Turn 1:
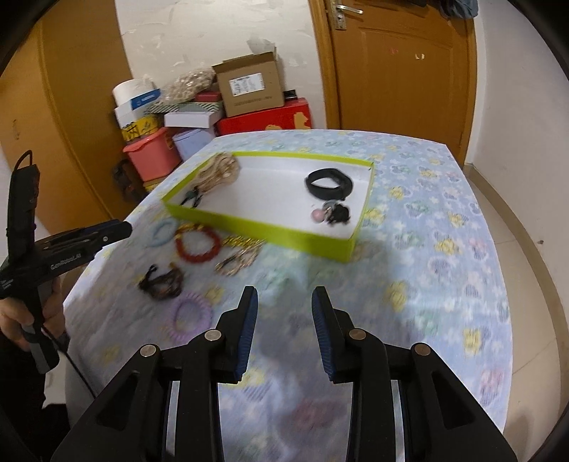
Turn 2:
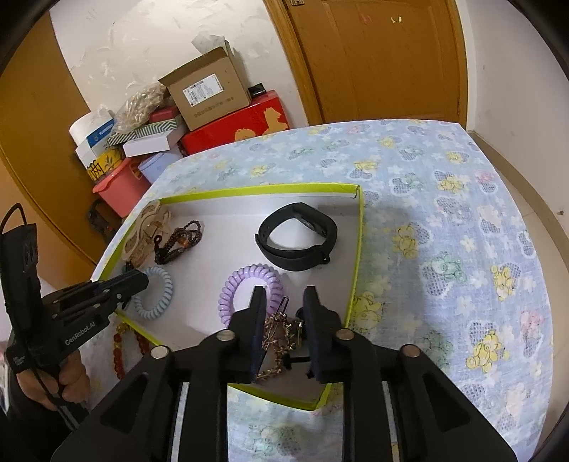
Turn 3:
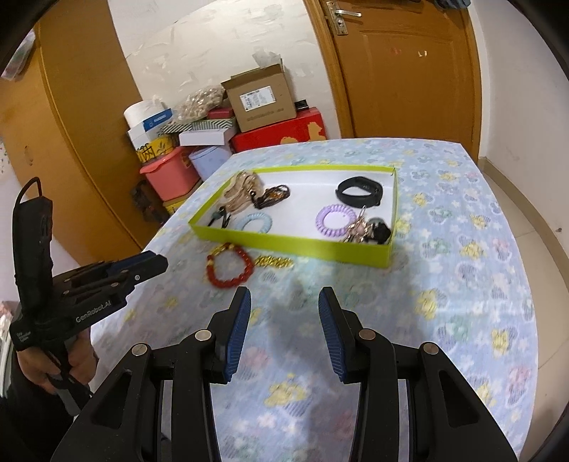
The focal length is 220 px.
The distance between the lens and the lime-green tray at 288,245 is 239mm.
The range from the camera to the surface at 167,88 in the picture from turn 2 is 557mm.
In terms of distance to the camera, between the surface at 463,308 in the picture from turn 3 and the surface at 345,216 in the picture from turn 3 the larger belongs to the surface at 345,216 in the picture from turn 3.
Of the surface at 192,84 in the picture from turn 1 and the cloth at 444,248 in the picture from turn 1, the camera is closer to the cloth at 444,248 in the picture from turn 1.
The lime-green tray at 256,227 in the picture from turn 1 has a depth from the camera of 223mm.
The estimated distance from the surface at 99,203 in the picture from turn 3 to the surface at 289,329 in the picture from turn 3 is 881mm.
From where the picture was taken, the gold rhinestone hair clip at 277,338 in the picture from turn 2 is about 121mm away.
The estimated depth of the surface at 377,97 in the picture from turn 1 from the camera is 802mm.
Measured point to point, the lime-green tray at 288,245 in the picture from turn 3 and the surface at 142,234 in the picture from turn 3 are 887mm apart.
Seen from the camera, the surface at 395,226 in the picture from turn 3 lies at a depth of 234mm.
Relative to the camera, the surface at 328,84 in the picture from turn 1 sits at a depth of 800mm.
